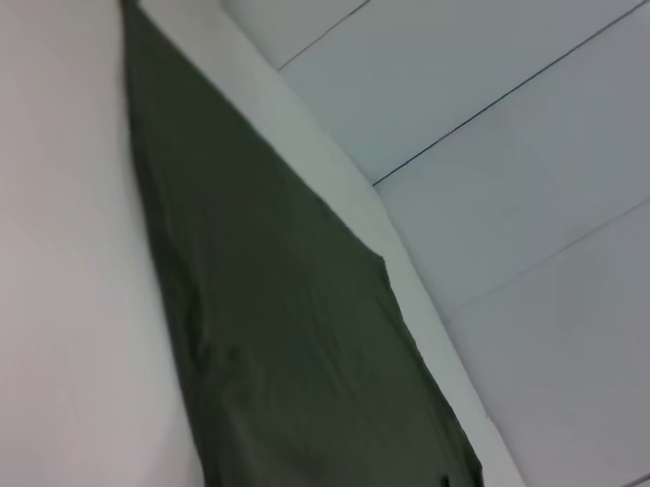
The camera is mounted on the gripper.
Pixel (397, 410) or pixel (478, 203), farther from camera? Pixel (478, 203)
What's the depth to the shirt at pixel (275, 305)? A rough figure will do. 0.47m
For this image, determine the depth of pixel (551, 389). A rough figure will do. 1.01m
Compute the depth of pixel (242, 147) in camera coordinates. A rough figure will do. 0.64m
